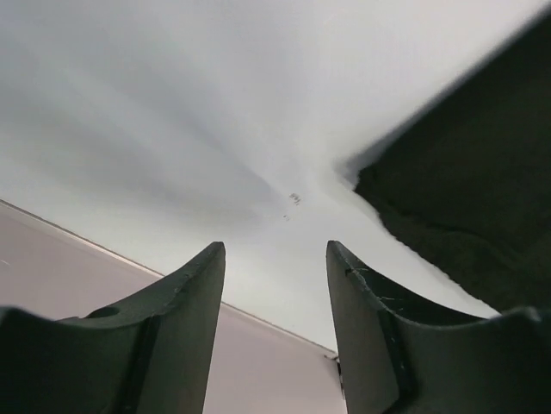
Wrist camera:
Question: What is the projected distance from the fingertips to the dark cloth located at (460, 189) along the approach direction? Give it in centimeters. Leave out the unit.
Answer: 3.8

Question: Relative to where the hand is now, is the dark cloth located at (460, 189) left or right?
Answer: right

